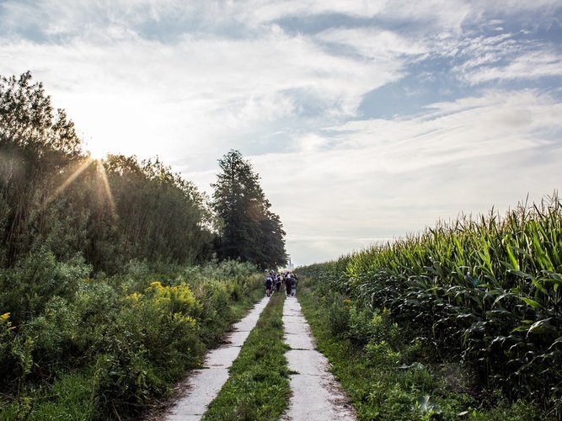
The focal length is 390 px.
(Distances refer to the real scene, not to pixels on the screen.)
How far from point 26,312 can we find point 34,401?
1.98 meters

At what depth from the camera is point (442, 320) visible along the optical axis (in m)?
5.87

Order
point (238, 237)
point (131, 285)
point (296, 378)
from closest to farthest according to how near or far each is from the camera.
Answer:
1. point (296, 378)
2. point (131, 285)
3. point (238, 237)

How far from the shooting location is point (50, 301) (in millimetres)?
6293

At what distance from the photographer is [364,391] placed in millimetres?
5642

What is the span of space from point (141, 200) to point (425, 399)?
17.8m

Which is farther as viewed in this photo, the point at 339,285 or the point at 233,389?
the point at 339,285

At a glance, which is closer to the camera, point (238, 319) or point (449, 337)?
point (449, 337)

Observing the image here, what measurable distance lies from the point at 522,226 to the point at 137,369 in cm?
551

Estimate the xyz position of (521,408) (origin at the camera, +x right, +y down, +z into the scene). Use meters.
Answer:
(2.51, 2.08, 4.11)

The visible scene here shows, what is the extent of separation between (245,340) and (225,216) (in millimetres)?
36516

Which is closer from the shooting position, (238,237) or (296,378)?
(296,378)

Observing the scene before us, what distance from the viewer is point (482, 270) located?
547 cm

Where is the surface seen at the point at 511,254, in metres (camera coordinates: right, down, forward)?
(2.84, 0.55, 4.85)

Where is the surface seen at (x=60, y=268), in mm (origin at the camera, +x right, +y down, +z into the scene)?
(-4133, 1082, 7397)

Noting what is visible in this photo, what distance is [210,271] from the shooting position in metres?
20.6

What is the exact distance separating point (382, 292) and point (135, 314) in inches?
242

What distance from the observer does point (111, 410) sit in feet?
15.3

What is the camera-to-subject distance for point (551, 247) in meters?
4.44

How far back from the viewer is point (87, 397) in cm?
457

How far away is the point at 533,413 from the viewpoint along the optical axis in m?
4.00

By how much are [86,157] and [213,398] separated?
1246 centimetres

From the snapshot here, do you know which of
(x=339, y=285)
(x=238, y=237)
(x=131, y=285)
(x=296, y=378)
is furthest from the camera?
(x=238, y=237)
